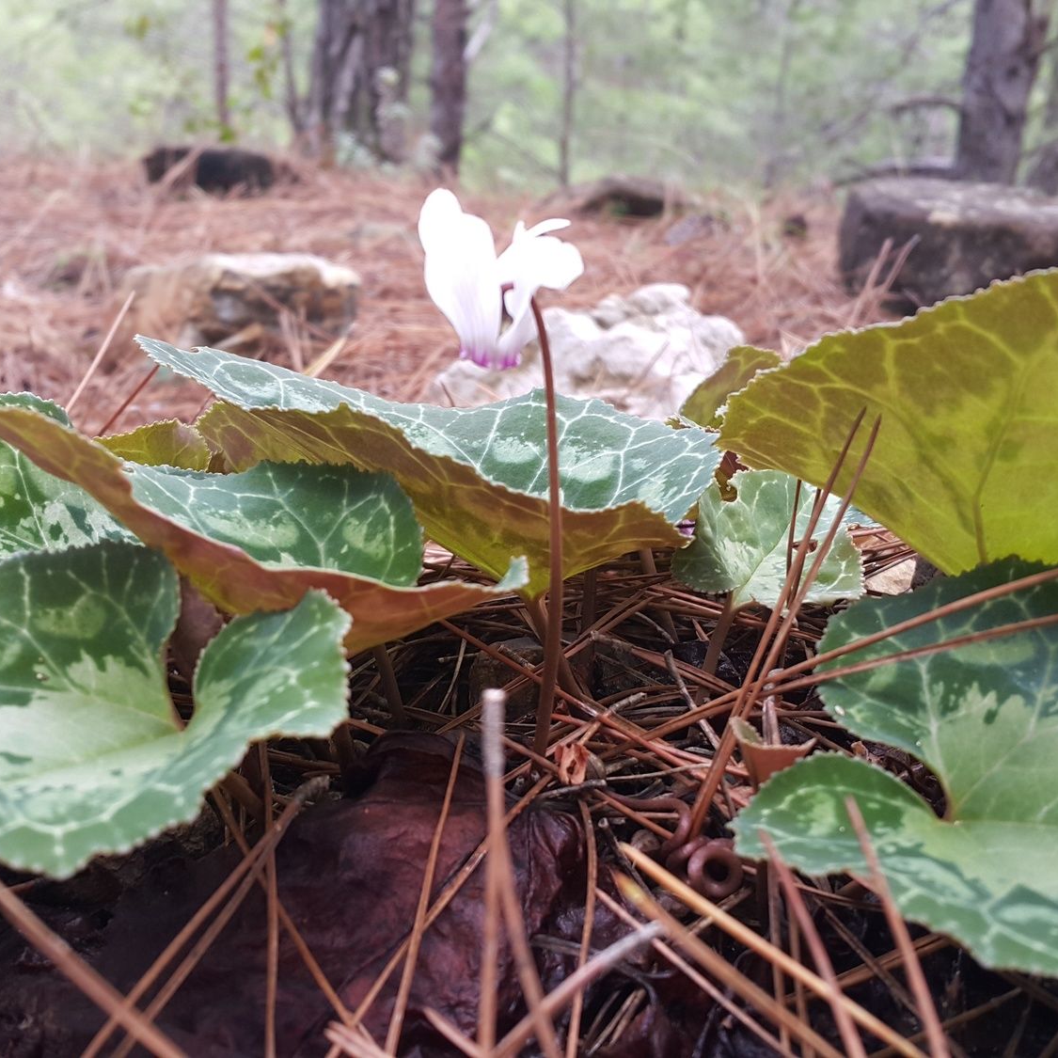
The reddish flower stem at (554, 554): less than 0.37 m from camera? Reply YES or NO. YES
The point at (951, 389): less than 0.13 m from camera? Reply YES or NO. NO
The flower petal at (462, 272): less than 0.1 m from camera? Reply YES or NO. NO
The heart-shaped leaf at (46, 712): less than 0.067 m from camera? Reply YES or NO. NO
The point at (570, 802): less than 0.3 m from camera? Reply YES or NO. YES
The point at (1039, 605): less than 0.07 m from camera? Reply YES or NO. NO
